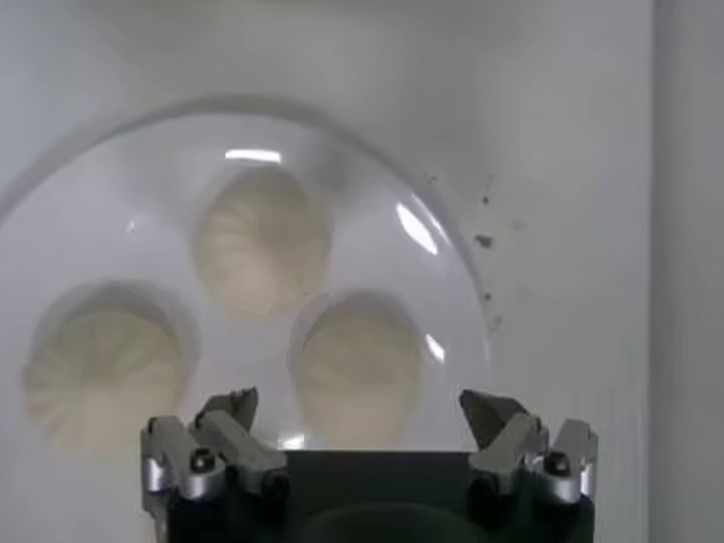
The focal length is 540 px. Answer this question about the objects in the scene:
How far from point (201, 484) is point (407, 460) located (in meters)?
0.060

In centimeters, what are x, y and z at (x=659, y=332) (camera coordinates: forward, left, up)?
(42.7, -22.9, -4.7)

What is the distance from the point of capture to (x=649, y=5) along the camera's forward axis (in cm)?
44.6

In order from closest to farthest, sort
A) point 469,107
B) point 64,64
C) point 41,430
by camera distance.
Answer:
point 41,430
point 64,64
point 469,107

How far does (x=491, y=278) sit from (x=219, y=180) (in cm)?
19.6

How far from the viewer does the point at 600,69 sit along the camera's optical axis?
0.427 m

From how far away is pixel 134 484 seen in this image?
29.8 cm

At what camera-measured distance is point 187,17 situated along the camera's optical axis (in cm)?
33.2

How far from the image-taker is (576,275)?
0.407 metres

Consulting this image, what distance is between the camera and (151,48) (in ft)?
1.064

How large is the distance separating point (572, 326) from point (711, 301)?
10.1cm

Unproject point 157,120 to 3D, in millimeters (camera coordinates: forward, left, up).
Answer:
(322, 124, 91)

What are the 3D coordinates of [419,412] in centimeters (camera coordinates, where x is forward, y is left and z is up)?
(35.6, -3.7, -9.2)

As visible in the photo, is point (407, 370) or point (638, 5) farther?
point (638, 5)

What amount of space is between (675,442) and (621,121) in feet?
0.813

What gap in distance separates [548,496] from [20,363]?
265 millimetres

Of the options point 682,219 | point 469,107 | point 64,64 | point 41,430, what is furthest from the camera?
point 682,219

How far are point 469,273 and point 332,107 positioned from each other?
0.147 meters

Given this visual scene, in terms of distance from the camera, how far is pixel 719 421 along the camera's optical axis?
393 millimetres

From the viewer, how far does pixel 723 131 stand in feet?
1.328

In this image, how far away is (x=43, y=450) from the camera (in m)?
0.280

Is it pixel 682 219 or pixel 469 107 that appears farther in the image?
pixel 682 219
